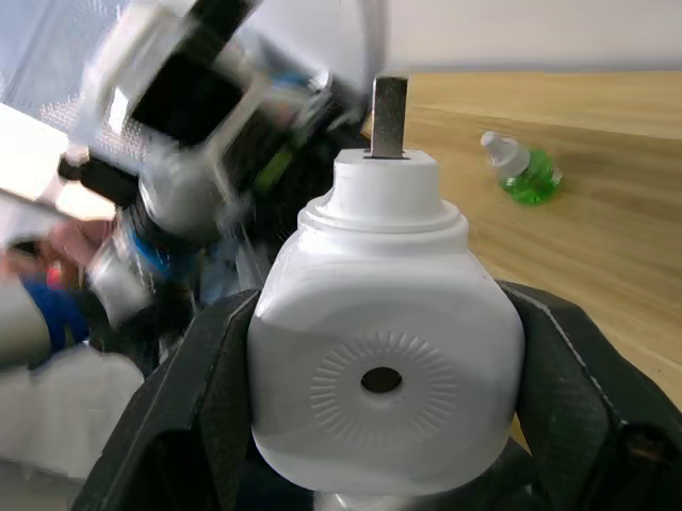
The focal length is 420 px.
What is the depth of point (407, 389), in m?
0.083
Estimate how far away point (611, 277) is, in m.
0.300
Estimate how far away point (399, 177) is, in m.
0.077
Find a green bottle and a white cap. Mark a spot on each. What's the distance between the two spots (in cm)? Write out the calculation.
Green bottle: pixel (529, 176), depth ≈ 34.4 cm
White cap: pixel (509, 157), depth ≈ 33.3 cm
Difference in the image plane ≈ 2.5 cm
Depth difference = 34.4 − 33.3 = 1.1 cm
Distance = √(difference in the image plane² + depth difference²) = √(2.5² + 1.1²) = 2.7 cm
